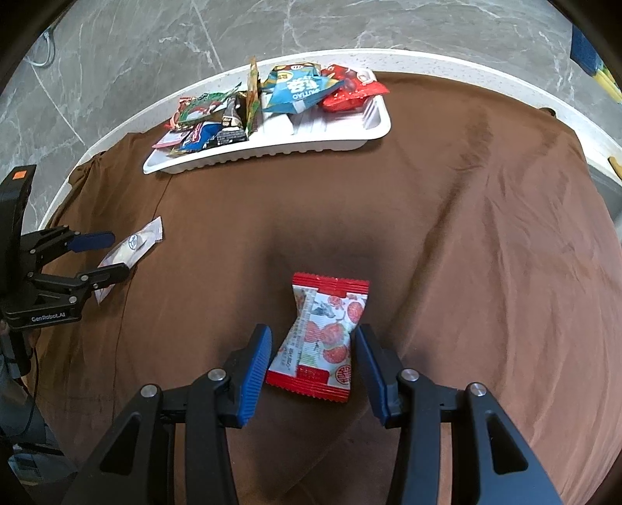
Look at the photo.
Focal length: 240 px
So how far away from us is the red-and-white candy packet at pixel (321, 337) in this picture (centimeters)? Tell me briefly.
About 11.8 centimetres.

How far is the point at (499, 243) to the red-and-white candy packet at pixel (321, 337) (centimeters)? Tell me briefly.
Estimated: 14.3 centimetres.

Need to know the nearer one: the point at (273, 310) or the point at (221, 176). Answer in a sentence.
Pretty sure it's the point at (273, 310).

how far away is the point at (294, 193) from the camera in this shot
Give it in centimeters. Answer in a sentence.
It's 18.4 centimetres away.

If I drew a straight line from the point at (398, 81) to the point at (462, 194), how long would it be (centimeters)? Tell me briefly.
Just about 22.1 centimetres.

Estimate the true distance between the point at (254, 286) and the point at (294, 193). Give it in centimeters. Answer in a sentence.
They're about 8.2 centimetres apart.

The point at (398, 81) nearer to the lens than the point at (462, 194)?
No

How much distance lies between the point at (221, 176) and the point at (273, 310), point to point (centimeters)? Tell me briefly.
Around 15.0 centimetres.

